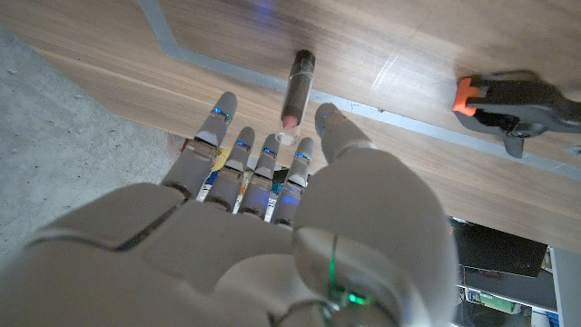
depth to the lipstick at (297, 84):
6 inches.
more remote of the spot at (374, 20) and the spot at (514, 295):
The spot at (514, 295).
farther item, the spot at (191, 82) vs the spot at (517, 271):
The spot at (517, 271).
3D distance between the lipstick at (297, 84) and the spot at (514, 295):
89 inches.
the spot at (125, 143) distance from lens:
19 inches.
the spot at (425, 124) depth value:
9 inches.
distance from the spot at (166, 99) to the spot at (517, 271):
38 inches.
